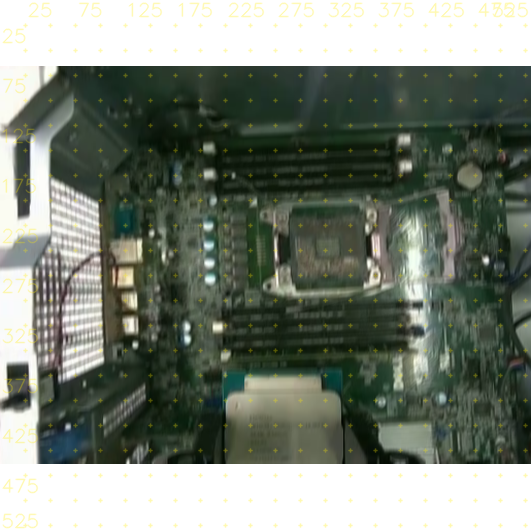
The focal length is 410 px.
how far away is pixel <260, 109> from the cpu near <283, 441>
22.1 cm.
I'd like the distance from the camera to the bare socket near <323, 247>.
32.0 cm.
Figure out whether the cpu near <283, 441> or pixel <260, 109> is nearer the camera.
The cpu near <283, 441>.
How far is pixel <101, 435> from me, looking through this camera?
21.5 cm.
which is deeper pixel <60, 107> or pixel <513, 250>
Pixel <513, 250>.
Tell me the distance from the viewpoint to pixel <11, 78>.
17.6 cm.
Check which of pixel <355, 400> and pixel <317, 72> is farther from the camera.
Pixel <355, 400>.
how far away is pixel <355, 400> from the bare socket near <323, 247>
12.2 cm.
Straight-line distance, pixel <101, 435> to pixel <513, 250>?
33.2 cm.
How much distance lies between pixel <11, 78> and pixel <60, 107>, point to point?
2.1 cm.
